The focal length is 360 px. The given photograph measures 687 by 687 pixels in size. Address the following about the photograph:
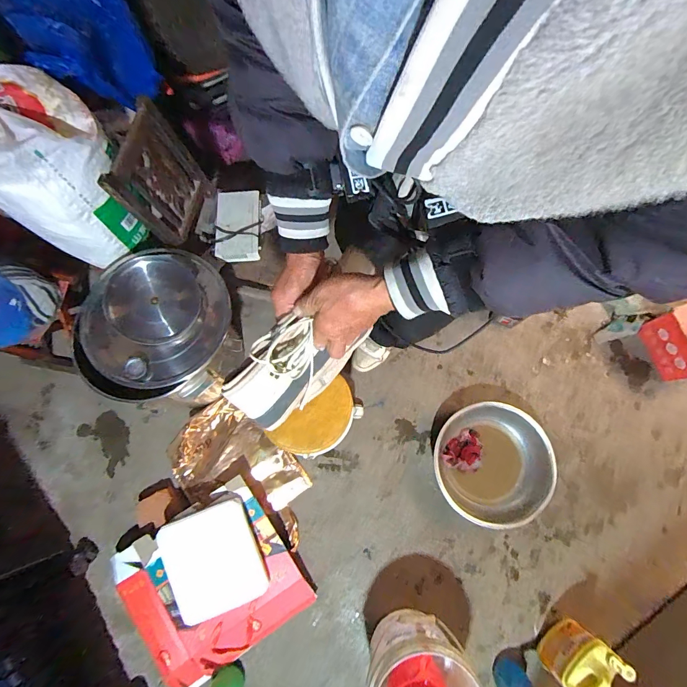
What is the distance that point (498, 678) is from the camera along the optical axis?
1.031 m

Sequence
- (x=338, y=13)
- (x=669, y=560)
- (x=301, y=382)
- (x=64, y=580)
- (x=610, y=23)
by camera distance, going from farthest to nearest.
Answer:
(x=669, y=560)
(x=64, y=580)
(x=301, y=382)
(x=338, y=13)
(x=610, y=23)

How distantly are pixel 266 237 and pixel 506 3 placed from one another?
3.268 feet

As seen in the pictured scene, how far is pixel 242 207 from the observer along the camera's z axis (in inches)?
42.40

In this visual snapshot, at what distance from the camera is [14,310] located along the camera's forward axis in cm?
90.0

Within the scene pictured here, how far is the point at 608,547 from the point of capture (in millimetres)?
1108

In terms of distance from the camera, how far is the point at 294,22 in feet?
0.673

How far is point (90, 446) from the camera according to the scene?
1.167 meters

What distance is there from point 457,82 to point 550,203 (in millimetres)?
87

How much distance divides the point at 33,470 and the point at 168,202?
952 mm

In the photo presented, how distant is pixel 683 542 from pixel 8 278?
2072 millimetres

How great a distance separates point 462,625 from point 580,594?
37.2cm

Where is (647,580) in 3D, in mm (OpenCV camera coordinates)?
(937, 729, 1102)

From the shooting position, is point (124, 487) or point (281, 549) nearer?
point (281, 549)

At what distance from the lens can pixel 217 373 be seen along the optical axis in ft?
3.367

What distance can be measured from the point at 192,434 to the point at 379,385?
639 mm

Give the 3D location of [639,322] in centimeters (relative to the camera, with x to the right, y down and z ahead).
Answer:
(102.9, -7.2, 124.3)

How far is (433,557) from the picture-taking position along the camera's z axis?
110.2cm

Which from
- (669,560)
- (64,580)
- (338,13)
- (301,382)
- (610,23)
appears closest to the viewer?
(610,23)

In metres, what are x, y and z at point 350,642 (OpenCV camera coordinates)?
(0.019, 0.864, 1.035)

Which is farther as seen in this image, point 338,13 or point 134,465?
point 134,465

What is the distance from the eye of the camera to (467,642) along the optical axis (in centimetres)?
103.5

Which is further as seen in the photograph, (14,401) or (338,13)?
(14,401)
